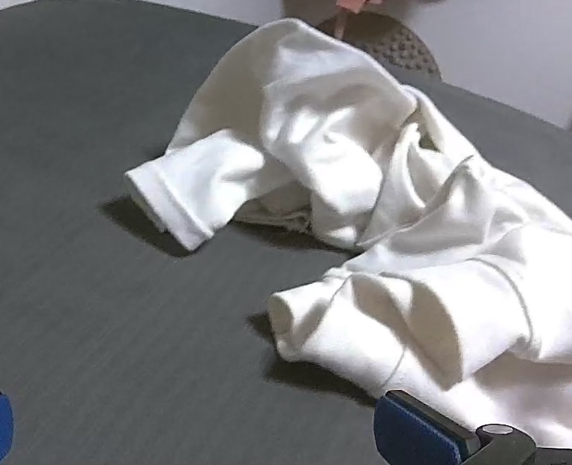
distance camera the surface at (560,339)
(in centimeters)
22.1 cm or so.

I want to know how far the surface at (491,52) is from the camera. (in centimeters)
Looks like 169.0 cm.

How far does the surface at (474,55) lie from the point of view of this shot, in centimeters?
Roughly 171.0 cm.

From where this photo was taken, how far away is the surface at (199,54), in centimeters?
I'd say 60.0 cm.

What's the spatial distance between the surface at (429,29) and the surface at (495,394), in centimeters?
They're about 169.1 cm apart.

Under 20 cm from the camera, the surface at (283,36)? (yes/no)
no

